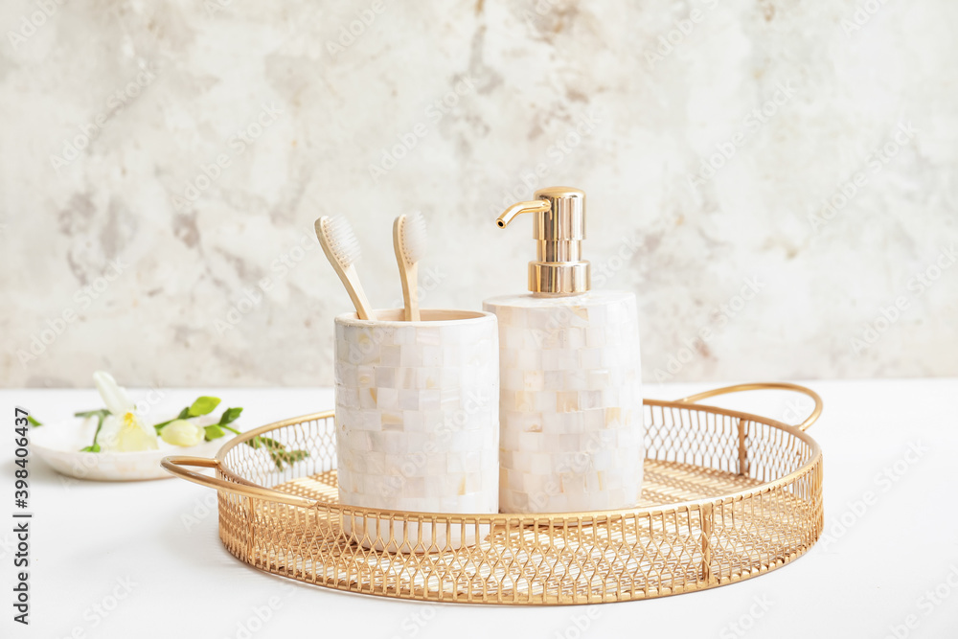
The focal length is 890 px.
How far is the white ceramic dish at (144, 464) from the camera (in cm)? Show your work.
Endpoints: (30, 429), (213, 456)
Actual size ≈ 14.7 cm
Apparent size = √((213 − 30)² + (456 − 429)²) = 185 px
Distance = focal length × actual size / apparent size = 890 × 14.7 / 185 = 70.7 cm
